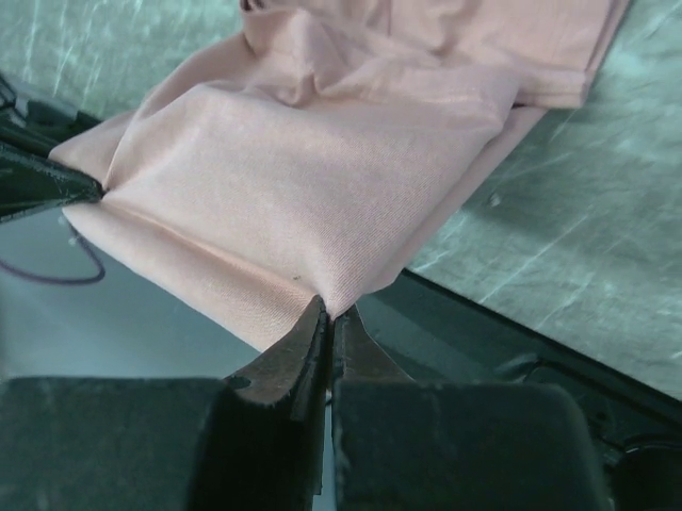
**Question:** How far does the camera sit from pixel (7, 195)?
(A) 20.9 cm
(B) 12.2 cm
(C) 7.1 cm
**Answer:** A

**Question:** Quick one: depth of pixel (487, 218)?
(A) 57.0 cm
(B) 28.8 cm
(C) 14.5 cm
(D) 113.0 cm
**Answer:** B

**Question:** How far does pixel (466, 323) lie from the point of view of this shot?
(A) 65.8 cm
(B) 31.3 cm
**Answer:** B

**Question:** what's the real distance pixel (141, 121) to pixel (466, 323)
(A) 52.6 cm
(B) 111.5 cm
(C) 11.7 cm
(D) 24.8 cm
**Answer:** D

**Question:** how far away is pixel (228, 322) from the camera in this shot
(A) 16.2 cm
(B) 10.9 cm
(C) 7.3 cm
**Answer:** A

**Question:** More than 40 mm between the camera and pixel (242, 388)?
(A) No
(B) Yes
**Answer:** B

